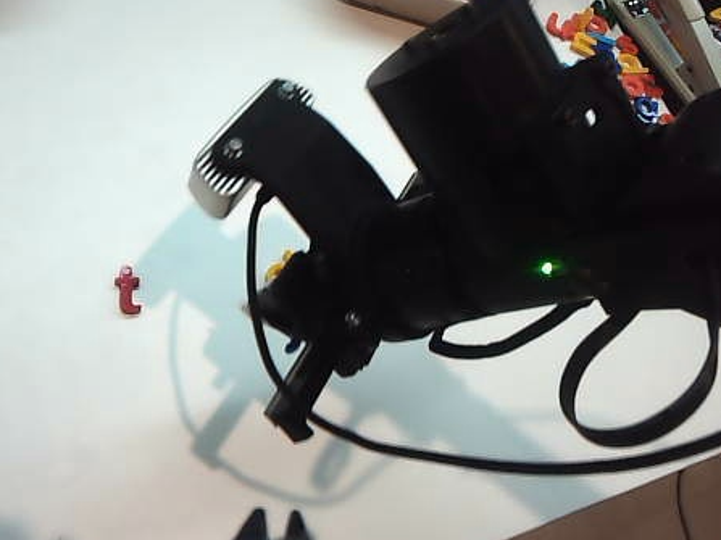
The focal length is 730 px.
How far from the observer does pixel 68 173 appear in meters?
0.483

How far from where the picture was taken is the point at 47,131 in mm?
490

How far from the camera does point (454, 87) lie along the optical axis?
22.7cm

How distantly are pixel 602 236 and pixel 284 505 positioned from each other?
28.7cm

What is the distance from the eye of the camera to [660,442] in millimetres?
544

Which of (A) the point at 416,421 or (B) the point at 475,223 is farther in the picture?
(A) the point at 416,421

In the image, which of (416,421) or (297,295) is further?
(416,421)

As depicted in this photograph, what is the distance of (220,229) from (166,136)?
0.081 m

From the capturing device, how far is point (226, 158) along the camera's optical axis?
291 mm

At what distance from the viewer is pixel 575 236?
0.240m

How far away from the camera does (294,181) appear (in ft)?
0.991

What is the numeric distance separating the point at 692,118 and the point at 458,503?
0.316m

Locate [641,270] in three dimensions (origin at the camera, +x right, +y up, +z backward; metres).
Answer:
(0.084, 0.000, -0.222)

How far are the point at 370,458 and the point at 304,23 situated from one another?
35.5 centimetres

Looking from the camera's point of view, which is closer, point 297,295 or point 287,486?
point 297,295

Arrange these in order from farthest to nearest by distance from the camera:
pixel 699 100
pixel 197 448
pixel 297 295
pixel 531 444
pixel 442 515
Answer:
1. pixel 531 444
2. pixel 442 515
3. pixel 197 448
4. pixel 297 295
5. pixel 699 100

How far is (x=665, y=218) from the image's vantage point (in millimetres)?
213

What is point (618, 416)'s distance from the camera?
1.777 feet

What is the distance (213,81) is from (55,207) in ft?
0.510

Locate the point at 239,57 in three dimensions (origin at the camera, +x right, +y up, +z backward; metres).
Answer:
(-0.095, 0.167, -0.567)

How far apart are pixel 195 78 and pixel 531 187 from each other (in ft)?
1.230

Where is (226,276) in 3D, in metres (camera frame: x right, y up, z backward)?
(-0.090, -0.004, -0.489)

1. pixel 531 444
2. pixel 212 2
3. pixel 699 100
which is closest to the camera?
pixel 699 100
